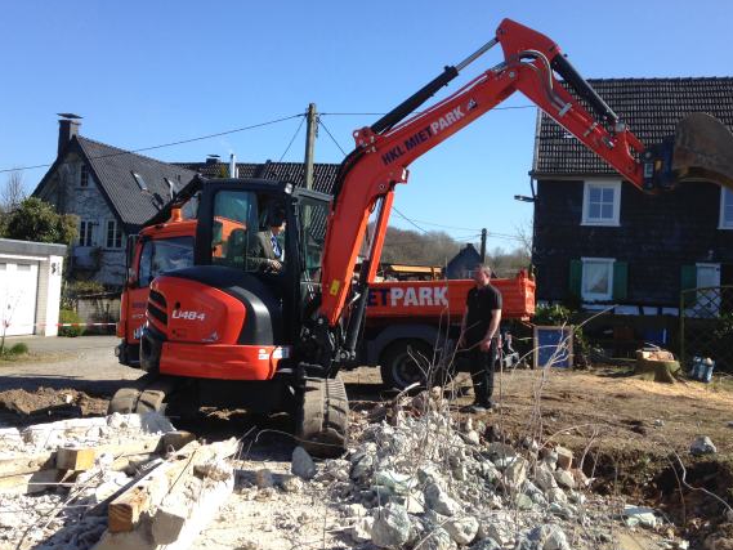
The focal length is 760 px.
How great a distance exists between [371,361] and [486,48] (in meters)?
4.79

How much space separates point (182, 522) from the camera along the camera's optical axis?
413cm

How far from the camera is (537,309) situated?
59.3 feet

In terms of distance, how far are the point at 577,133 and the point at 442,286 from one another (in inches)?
144

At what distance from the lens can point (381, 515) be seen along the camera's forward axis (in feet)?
15.4

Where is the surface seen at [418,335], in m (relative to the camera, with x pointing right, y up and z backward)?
(0.72, -0.84, -10.59)

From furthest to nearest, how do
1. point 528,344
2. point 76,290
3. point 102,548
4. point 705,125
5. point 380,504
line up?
point 76,290 → point 528,344 → point 705,125 → point 380,504 → point 102,548

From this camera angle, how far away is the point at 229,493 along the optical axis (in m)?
5.74

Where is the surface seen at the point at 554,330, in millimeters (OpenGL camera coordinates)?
(3806, -1120, -15408)

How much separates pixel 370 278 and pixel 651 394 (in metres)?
6.37

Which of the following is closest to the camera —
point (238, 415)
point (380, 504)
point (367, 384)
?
point (380, 504)

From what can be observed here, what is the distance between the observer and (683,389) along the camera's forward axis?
13.2 metres

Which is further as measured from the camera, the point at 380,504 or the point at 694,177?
the point at 694,177

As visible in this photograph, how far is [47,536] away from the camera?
4738mm

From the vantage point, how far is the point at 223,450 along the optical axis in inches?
246

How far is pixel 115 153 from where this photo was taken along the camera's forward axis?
35270 millimetres

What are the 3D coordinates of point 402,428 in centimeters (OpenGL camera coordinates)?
(33, -142, -708)

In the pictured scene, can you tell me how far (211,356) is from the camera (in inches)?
278

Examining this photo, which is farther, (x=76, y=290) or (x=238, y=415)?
(x=76, y=290)

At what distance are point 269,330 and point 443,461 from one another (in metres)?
2.17

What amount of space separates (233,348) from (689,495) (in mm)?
4274

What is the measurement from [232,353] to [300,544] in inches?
98.3

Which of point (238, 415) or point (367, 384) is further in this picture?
point (367, 384)
